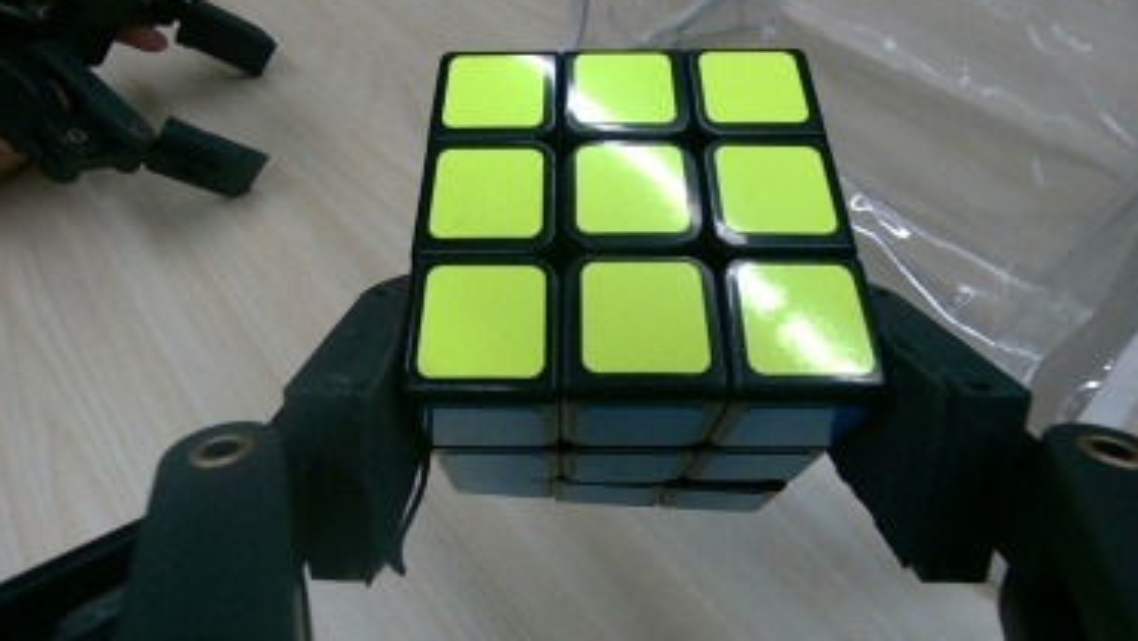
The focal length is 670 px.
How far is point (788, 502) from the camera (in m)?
0.20
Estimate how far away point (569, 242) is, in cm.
8.4
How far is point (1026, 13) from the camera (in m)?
0.36
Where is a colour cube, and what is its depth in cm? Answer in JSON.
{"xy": [645, 364], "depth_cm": 7.5}
